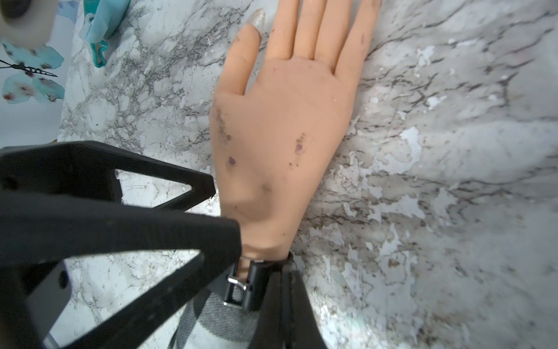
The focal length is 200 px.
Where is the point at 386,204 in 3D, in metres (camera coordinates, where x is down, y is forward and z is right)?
(0.016, 0.111, 0.060)

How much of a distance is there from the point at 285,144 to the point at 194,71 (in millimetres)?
171

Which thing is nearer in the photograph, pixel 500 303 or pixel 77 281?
pixel 500 303

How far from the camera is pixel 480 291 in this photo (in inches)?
3.51

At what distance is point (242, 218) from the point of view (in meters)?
0.101

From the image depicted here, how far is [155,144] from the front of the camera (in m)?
0.233

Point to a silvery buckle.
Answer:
(238, 284)

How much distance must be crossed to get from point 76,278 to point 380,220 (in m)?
0.445

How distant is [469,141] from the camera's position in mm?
96

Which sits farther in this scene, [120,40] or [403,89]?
[120,40]

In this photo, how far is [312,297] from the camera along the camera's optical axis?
0.413 feet

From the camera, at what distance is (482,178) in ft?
0.304

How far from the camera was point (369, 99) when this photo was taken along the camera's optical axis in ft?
0.396

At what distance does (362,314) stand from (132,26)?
43.5cm

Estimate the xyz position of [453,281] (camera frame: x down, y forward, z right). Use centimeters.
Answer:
(4.9, 9.4, 8.4)

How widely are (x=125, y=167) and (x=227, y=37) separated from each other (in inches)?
5.93

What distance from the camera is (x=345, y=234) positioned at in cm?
12.0
